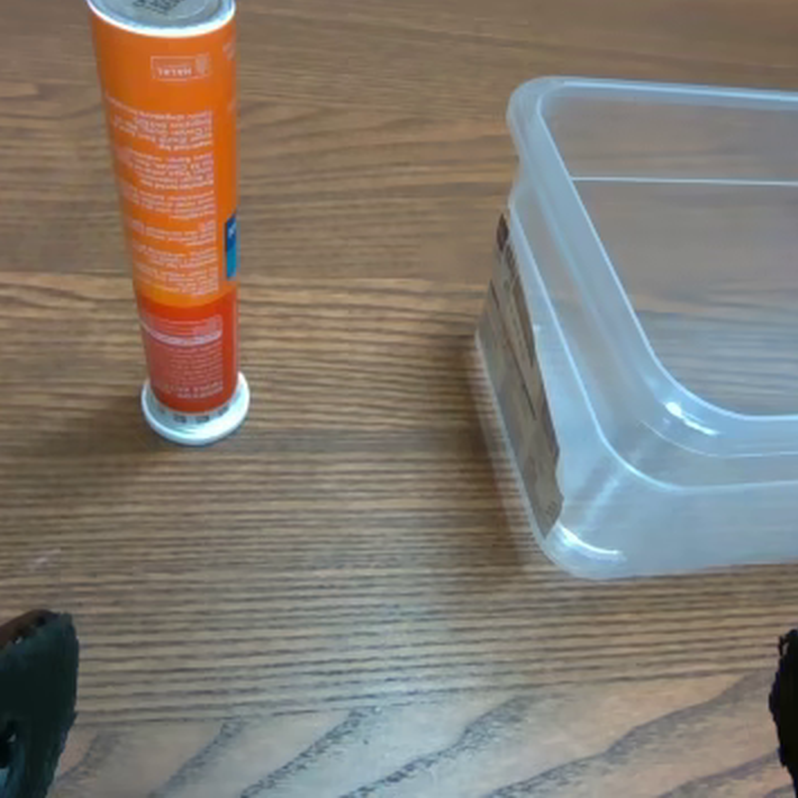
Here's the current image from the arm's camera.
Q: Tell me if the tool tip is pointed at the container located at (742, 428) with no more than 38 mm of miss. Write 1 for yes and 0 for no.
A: 0
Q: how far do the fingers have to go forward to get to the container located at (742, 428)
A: ~0.067 m
